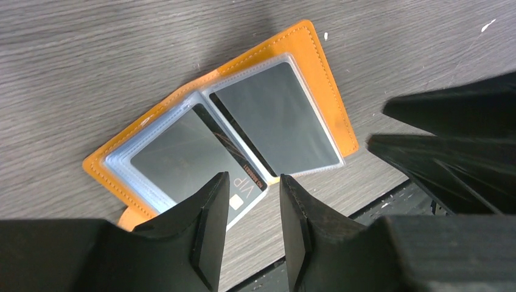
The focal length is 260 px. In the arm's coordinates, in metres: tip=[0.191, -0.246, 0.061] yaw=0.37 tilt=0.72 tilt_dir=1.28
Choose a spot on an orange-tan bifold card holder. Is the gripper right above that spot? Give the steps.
Orange-tan bifold card holder: at (251, 123)
Going straight down, the gripper lands at: (228, 159)
Offset right in the picture ≈ 0.014 m
Offset up in the picture ≈ 0.025 m
Picture right, in the arm's axes = (cos(yaw), sin(yaw)) = (cos(0.37), sin(0.37)) = (0.932, 0.362)
Picture up, in the arm's axes = (-sin(yaw), cos(yaw)) = (-0.362, 0.932)
Move = offset right * picture right + offset up * picture up = 0.014 * (0.932, 0.362) + 0.025 * (-0.362, 0.932) = (0.004, 0.028) m
Target = tip + move = (0.191, -0.246) + (0.004, 0.028) = (0.195, -0.218) m
Distance to move = sqrt(0.004^2 + 0.028^2) = 0.028 m
Lined up (within 0.02 m)? 0.028 >= 0.02, so no
